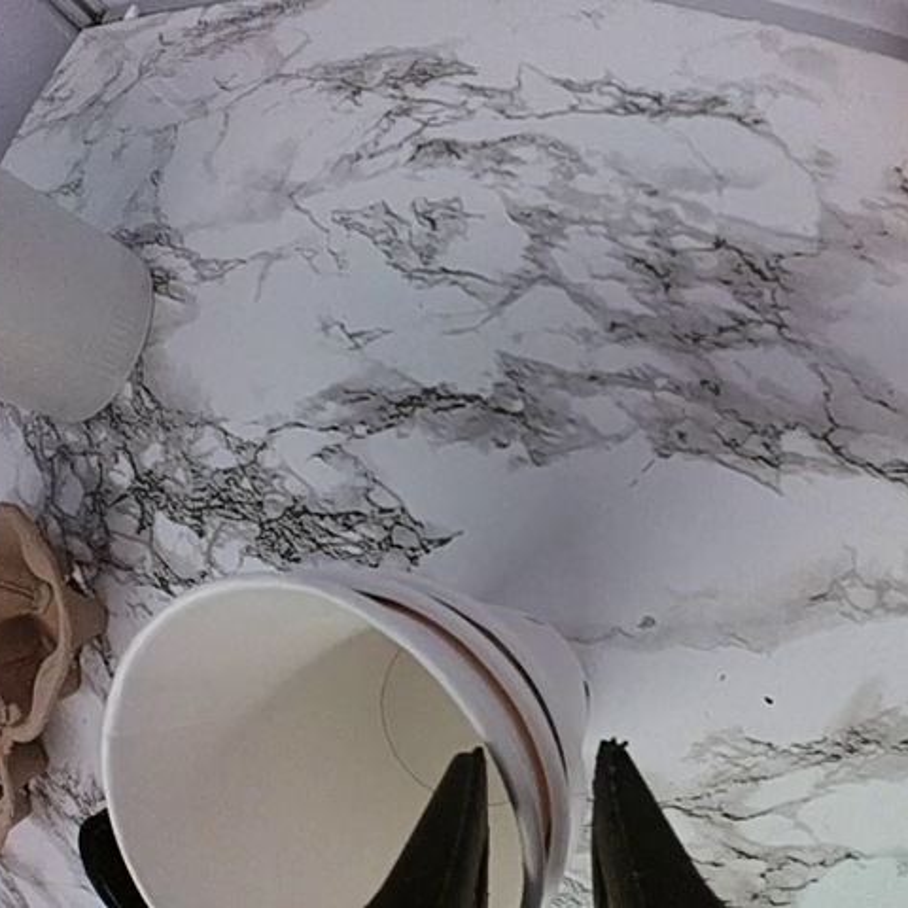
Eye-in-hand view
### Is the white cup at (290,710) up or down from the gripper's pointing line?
It's down in the gripper's frame.

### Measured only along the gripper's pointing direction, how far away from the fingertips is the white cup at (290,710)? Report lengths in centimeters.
Close to 4.2 centimeters.

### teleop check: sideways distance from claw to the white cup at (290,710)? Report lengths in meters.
Should be 0.061 meters left.

